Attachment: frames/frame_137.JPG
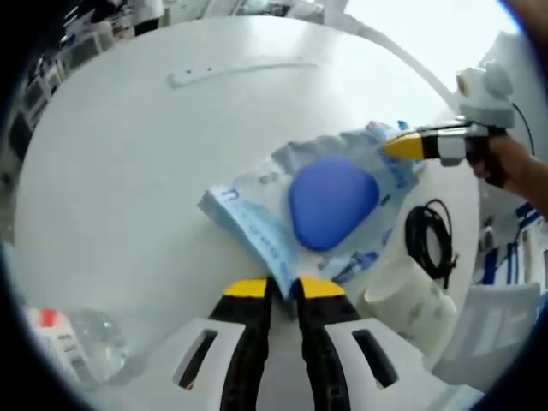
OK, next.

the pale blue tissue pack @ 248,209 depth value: 113 millimetres.
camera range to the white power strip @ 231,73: 220 millimetres.
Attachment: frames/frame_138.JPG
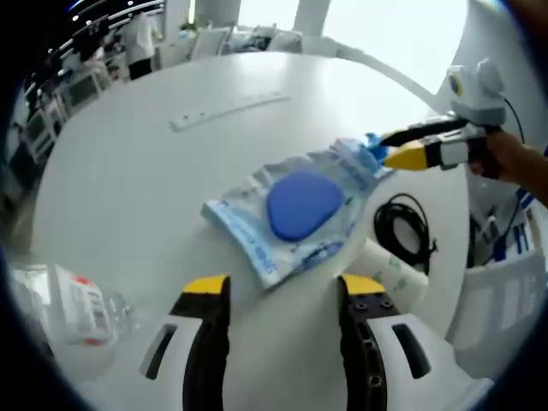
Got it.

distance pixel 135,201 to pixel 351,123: 447 millimetres.
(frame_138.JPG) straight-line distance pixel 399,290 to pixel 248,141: 279 millimetres.
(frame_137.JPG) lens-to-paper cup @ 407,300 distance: 94 millimetres.
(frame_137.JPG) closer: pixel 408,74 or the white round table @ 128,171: The white round table @ 128,171.
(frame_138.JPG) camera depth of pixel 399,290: 120 millimetres.
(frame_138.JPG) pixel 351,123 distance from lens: 382 millimetres.
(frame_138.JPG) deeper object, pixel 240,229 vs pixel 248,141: Pixel 248,141.
